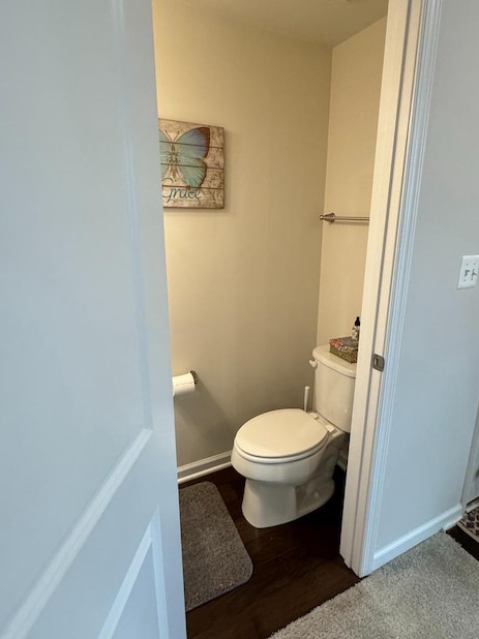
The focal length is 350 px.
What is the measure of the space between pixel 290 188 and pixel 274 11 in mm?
755

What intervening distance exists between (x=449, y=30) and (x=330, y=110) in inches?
39.8

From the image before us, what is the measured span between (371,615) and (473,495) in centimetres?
80

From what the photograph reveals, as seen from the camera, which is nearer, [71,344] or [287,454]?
[71,344]

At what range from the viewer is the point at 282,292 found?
202cm

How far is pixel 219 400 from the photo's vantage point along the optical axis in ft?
6.59

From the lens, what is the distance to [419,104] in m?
0.90

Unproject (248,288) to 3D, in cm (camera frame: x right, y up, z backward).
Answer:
(6, 17, -192)

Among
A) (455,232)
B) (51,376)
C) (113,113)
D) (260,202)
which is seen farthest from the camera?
(260,202)

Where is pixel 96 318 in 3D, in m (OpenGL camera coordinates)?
(-0.20, 0.00, -0.50)

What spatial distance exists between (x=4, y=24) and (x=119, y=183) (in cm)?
23

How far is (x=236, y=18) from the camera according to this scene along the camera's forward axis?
5.10 ft

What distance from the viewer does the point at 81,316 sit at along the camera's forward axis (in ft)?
1.54

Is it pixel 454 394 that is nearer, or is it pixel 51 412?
pixel 51 412

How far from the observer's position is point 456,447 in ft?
4.79

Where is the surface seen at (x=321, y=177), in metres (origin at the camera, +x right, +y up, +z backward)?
(0.47, 0.81, -1.92)

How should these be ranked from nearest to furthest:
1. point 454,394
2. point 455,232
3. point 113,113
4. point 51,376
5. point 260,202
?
point 51,376
point 113,113
point 455,232
point 454,394
point 260,202

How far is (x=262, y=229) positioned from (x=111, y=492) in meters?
1.54

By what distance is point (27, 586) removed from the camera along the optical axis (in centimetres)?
38

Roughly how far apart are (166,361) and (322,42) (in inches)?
74.4

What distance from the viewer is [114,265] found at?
0.54 m

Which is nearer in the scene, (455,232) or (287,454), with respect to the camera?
(455,232)

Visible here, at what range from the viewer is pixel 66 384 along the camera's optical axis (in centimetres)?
44
